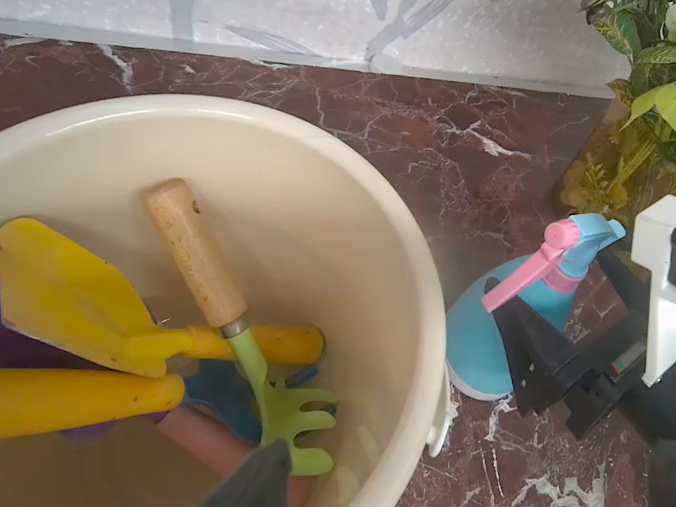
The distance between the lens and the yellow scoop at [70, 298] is 26.6cm.
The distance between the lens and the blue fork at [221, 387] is 32.6cm.
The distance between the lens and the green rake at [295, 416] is 34.5cm.
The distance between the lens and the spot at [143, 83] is 50.2cm.
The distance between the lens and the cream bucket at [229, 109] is 26.7cm.
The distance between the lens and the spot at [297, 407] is 35.3cm.
